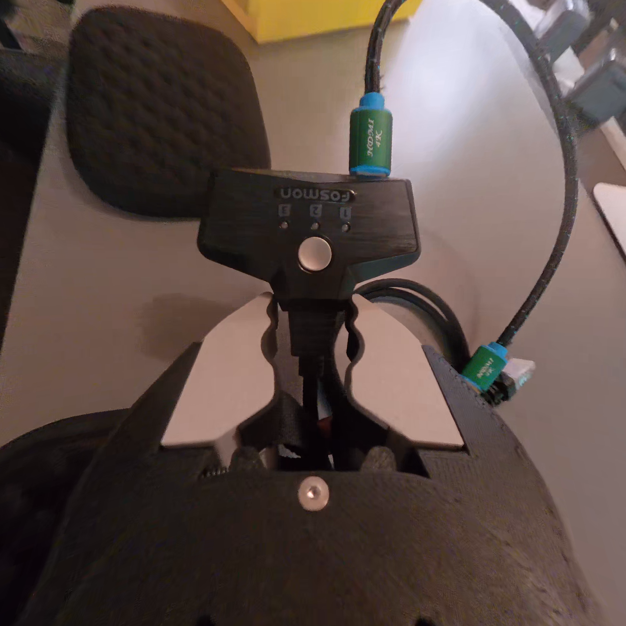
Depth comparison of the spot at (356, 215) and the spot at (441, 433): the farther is the spot at (356, 215).
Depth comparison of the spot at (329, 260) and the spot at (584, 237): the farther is the spot at (584, 237).
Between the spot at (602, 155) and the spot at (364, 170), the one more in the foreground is the spot at (364, 170).
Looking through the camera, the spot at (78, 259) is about 6.0 inches away.
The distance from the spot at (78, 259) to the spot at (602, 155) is 25.8 inches.
